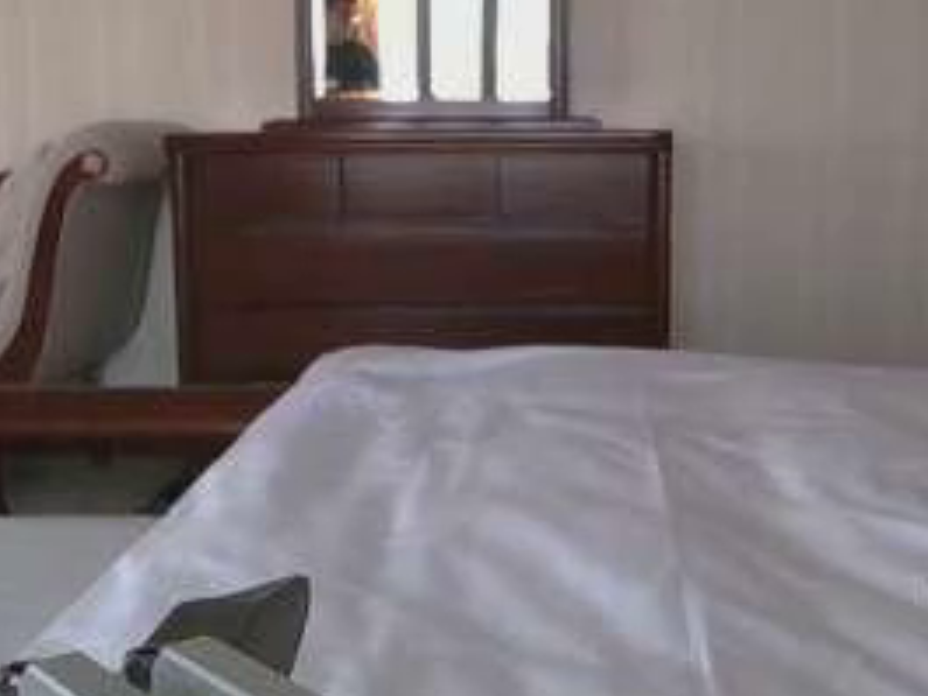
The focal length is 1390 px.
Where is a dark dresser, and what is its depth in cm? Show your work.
Position in the image: (421, 243)
Edges: (173, 253), (669, 226)
Apparent span = √((669 - 173)² + (253 - 226)²) = 497 px
Physical span ≈ 113.0 cm
Distance from the camera = focal length · physical span / apparent span = 1390 · 113.0 / 497 = 316.0 cm
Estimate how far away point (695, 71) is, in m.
3.569
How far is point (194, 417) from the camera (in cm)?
166.2
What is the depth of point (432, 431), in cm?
134.4
